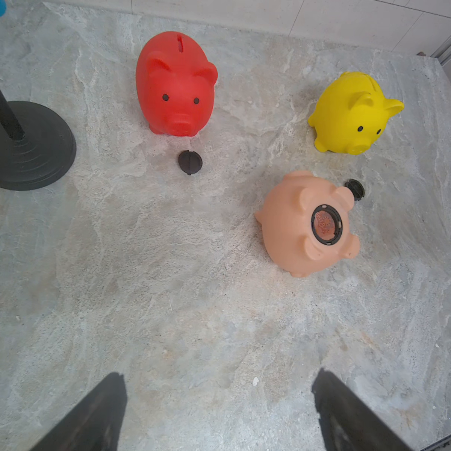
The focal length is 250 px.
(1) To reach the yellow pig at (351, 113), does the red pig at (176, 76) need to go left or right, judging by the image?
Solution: right
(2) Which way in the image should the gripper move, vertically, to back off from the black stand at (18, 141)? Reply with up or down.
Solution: down
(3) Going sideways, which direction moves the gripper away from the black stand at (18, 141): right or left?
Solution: right
